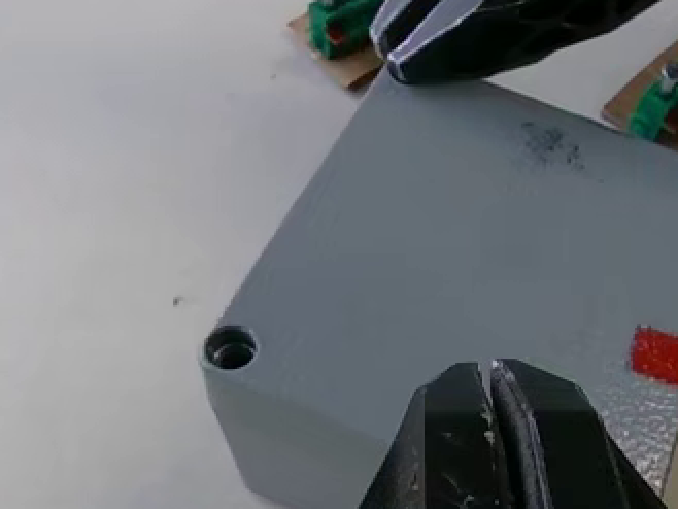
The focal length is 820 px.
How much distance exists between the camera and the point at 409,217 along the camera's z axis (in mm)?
138

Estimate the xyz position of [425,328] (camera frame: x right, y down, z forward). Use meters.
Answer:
(0.013, 0.011, 0.120)

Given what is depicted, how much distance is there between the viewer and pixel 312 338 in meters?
0.123

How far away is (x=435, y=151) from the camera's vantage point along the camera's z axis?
0.145 metres

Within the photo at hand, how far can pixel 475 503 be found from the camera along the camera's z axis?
64mm

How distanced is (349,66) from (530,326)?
12.9cm

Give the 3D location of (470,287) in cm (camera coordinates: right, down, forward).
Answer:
(2.1, 0.5, 12.7)

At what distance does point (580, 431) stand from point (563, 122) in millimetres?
87

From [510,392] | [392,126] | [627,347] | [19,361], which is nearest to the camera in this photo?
[510,392]

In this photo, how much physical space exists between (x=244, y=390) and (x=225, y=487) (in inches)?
2.06

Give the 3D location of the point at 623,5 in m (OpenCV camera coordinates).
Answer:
(0.053, -0.046, 0.150)

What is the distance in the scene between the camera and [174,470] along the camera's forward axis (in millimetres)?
169

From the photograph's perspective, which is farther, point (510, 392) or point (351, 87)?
point (351, 87)

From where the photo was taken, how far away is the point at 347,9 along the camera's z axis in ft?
0.740

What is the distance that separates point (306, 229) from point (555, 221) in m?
0.042

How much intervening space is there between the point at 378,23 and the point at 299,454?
0.272ft

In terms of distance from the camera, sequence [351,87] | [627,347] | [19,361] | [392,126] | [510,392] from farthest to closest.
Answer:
[351,87], [19,361], [392,126], [627,347], [510,392]

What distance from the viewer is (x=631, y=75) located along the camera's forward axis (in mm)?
234

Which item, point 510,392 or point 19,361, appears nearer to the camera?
point 510,392

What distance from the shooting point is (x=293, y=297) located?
12.7cm

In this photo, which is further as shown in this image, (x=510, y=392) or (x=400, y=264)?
(x=400, y=264)

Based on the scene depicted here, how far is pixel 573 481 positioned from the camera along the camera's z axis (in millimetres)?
66

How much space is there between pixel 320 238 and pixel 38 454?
8.3 centimetres
